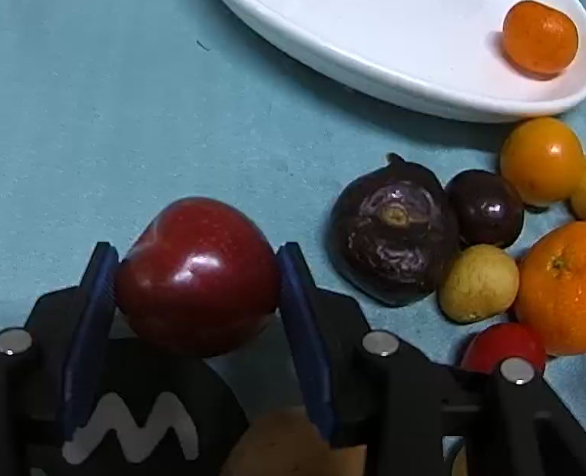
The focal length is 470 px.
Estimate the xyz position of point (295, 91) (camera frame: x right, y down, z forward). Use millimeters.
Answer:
(2, -61, 191)

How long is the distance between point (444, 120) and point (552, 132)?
0.171 feet

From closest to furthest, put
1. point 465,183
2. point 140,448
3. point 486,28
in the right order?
point 140,448 → point 465,183 → point 486,28

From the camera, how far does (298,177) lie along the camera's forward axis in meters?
0.171

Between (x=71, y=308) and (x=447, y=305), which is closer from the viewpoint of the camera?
(x=71, y=308)

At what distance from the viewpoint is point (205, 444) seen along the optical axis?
120mm

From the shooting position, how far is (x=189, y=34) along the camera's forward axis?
0.637 ft

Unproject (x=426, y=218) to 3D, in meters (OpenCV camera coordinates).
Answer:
(0.043, -0.005, 0.149)

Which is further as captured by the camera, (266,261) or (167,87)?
(167,87)

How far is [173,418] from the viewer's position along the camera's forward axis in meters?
0.122

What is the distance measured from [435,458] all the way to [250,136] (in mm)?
138

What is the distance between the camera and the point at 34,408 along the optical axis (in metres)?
0.065

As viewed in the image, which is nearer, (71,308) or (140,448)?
(71,308)

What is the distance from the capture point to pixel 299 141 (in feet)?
0.586

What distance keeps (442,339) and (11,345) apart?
0.127 m

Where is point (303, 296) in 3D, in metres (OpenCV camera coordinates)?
(0.003, 0.013, 0.103)

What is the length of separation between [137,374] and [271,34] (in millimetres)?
129

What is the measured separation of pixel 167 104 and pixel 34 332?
0.383 feet

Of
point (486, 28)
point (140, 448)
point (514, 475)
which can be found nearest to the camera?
point (514, 475)

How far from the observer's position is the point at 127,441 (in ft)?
0.377

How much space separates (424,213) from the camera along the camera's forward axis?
0.491 ft

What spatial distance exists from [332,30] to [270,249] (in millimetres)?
138

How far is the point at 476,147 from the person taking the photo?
19.8 cm
